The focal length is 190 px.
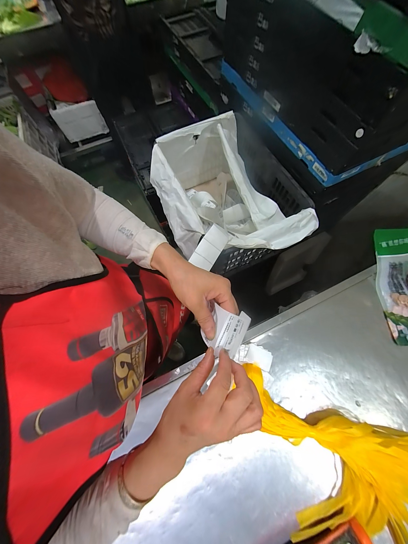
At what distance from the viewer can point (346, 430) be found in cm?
37.5

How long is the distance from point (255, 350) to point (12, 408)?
419mm

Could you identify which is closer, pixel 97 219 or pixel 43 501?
pixel 43 501

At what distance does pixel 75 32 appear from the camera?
35.70 inches

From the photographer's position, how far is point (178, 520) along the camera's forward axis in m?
0.371

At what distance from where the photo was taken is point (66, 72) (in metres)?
1.151

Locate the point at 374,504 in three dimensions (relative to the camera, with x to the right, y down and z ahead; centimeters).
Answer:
(33.1, 45.1, 36.7)

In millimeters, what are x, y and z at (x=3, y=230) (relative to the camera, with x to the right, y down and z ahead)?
(-152, -31, 144)

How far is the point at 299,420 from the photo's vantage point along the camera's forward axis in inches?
15.82

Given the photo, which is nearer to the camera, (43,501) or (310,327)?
(43,501)

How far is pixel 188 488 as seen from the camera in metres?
0.410

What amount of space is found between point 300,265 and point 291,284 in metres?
0.167

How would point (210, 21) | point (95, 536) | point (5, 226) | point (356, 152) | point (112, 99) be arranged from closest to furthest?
1. point (5, 226)
2. point (95, 536)
3. point (356, 152)
4. point (210, 21)
5. point (112, 99)

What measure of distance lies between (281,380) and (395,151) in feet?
2.197

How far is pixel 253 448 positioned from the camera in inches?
17.62

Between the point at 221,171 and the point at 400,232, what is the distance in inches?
26.71

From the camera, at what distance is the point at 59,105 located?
4.231 feet

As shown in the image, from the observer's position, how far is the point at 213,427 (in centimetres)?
19.6

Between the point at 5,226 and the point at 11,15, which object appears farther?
the point at 11,15

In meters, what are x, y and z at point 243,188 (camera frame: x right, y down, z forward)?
(0.129, -0.274, 0.617)

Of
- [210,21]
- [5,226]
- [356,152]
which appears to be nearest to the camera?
[5,226]

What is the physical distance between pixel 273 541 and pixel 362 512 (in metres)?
0.178

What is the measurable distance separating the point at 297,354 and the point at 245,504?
31.0 cm
